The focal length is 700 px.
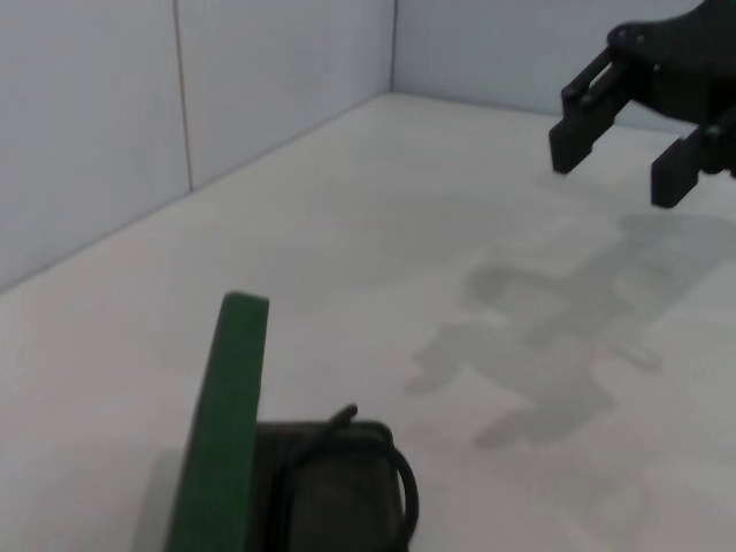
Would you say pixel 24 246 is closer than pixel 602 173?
Yes

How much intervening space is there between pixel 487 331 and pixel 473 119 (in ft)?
1.36

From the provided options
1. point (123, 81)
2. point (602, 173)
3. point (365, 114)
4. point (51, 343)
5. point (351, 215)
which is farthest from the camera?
point (365, 114)

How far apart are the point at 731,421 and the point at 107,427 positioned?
0.28 meters

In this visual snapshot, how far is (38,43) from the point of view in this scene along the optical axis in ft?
1.20

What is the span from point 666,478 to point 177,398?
0.690 ft

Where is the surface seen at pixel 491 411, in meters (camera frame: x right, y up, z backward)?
(0.060, -0.060, -0.319)

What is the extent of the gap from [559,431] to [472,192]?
0.28 m

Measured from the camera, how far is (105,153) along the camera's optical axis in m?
0.43

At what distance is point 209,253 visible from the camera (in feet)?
1.45

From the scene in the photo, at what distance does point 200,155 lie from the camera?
519 mm

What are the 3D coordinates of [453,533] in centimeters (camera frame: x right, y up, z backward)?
(3.4, -9.3, -25.7)

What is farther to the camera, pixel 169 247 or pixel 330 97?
pixel 330 97

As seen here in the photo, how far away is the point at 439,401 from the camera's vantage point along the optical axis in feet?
1.06

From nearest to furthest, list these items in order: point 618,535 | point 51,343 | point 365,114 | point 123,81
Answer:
point 618,535 → point 51,343 → point 123,81 → point 365,114

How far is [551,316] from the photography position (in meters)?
0.39

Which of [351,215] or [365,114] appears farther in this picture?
[365,114]

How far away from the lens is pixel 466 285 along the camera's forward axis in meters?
0.42

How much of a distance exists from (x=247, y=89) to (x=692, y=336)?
366 mm

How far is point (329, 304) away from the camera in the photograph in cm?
39.6

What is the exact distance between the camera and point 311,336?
1.200 ft

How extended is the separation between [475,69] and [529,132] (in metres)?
0.12

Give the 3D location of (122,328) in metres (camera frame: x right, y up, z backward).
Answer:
(-0.123, -0.025, -0.365)
